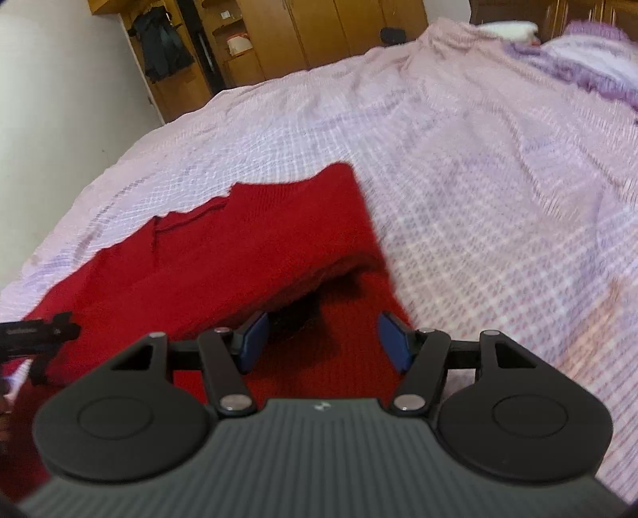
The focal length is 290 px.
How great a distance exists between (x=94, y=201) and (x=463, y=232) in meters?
0.941

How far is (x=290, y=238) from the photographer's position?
0.668ft

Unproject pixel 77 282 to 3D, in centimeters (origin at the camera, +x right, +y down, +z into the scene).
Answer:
(-37.2, 5.3, 33.6)

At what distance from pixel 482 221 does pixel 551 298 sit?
0.315 feet

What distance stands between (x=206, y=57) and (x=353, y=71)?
2506 mm

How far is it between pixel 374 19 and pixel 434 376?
9.283ft

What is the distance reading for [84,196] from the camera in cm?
84.5

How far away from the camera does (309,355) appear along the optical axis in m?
0.147

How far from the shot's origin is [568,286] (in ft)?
0.406

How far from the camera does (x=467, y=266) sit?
17.6cm

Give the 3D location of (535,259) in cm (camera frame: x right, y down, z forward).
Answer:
(12.5, 0.7, 14.3)

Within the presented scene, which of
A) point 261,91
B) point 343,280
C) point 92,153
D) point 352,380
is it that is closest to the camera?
point 352,380

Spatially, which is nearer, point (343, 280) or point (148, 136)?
point (343, 280)

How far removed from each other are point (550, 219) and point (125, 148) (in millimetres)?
3100

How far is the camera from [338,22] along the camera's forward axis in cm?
203.0

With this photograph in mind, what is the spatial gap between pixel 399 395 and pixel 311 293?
114 millimetres

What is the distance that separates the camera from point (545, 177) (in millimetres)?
230

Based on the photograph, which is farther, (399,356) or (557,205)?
(557,205)

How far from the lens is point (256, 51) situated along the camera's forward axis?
86.97 inches

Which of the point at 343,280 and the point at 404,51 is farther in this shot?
the point at 404,51

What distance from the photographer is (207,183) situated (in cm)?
44.7

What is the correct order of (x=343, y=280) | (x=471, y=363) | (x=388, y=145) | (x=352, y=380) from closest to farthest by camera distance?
(x=471, y=363) → (x=352, y=380) → (x=343, y=280) → (x=388, y=145)

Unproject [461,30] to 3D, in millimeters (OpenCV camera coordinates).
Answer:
(496, -775, 760)
